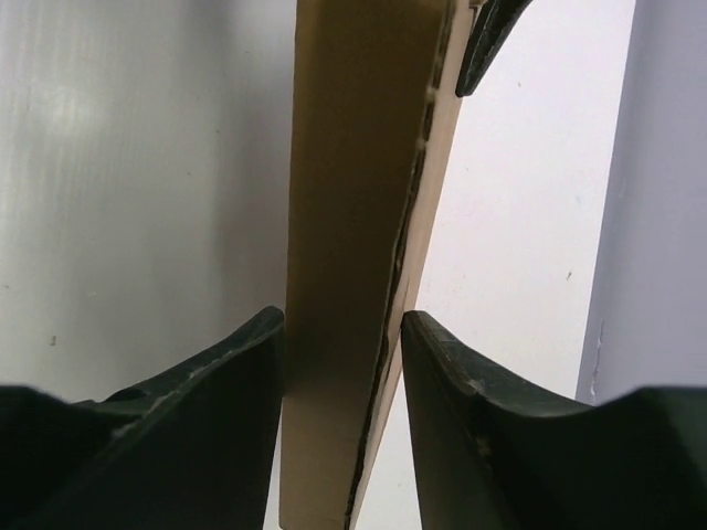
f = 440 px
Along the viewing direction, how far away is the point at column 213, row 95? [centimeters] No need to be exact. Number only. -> 21
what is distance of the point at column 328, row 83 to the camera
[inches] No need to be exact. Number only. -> 3
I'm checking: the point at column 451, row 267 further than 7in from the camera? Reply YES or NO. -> YES
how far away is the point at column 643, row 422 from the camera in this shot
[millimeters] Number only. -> 32
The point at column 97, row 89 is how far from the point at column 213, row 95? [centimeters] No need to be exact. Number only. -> 5
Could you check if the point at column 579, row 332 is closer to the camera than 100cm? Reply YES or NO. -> YES
